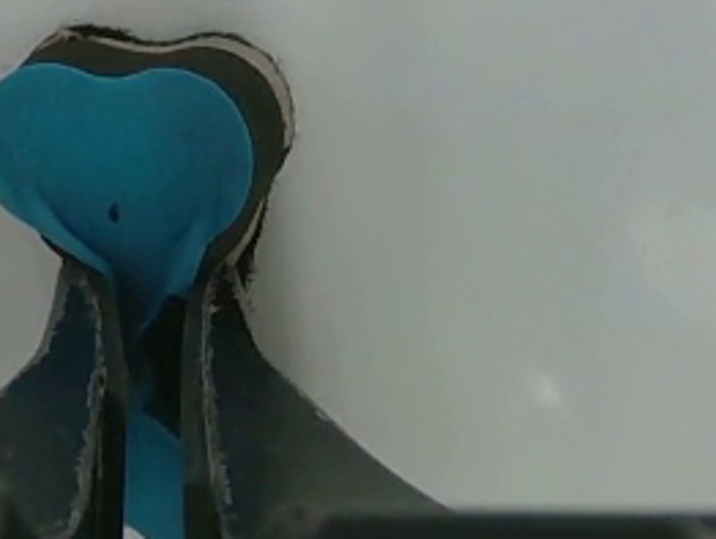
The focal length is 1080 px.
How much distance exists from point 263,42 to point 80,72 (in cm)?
3.0

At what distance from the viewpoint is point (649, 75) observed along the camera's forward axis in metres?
0.144

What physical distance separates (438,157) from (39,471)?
0.082 m

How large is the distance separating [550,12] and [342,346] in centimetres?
5.6

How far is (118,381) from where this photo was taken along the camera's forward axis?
11.5cm

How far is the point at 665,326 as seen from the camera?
0.153m

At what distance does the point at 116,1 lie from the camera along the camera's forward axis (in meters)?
0.147

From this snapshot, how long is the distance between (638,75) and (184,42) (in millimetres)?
59

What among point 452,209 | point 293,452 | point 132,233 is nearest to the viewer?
point 293,452

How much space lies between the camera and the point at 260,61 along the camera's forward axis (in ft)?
0.458

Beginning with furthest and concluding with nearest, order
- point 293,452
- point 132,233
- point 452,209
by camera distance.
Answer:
point 452,209
point 132,233
point 293,452

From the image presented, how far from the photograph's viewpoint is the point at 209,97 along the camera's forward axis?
126 millimetres

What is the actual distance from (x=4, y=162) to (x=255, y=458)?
0.060m

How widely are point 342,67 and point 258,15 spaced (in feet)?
0.045

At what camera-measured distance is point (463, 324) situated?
0.158 metres

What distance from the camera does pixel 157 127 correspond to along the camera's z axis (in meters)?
0.126

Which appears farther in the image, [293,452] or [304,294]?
[304,294]

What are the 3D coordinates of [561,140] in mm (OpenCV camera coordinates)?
(26, -17, 147)

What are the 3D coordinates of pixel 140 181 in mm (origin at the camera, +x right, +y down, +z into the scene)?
(-26, -11, 128)

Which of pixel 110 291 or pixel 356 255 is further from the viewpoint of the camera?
pixel 356 255

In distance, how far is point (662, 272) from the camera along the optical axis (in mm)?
151

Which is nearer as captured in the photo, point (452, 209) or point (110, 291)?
point (110, 291)

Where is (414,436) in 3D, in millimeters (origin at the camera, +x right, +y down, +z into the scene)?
(8, 24, 165)
